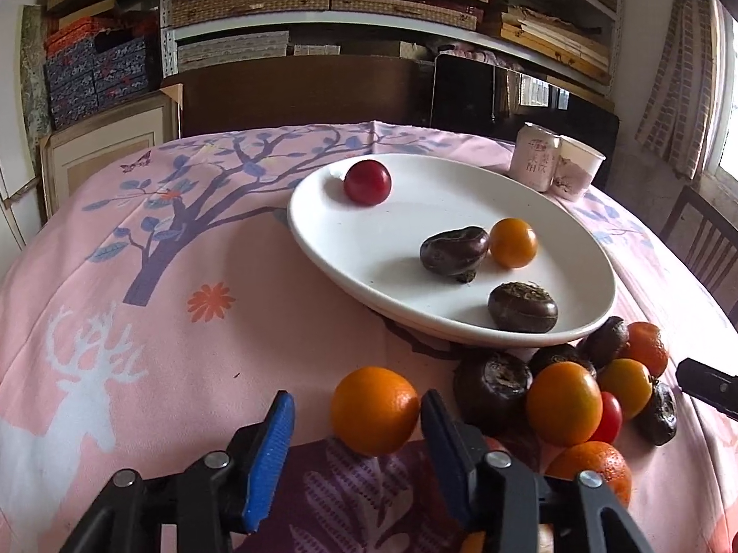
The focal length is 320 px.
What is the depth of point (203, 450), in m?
0.125
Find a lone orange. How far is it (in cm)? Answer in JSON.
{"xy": [375, 411], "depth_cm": 11.1}
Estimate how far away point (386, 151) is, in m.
0.400
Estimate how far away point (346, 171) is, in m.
0.273
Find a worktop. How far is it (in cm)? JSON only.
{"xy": [98, 300], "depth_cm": 17.9}
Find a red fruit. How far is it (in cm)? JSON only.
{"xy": [367, 182], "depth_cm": 24.9}
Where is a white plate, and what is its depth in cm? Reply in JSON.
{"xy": [412, 268], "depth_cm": 21.1}
